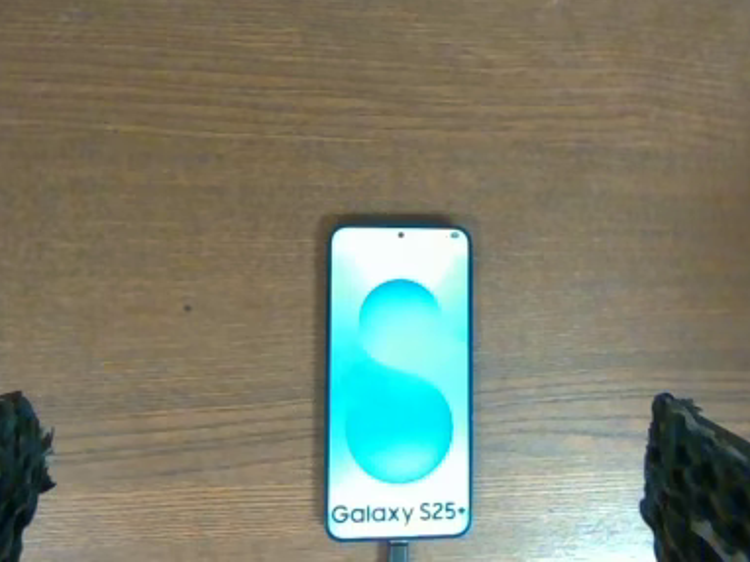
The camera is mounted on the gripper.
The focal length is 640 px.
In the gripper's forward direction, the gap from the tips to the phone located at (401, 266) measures 0.21 m.
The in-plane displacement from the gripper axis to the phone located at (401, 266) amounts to 0.02 m to the right and 0.10 m down.
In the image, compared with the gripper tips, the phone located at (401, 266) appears higher.
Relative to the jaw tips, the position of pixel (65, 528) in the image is lower.
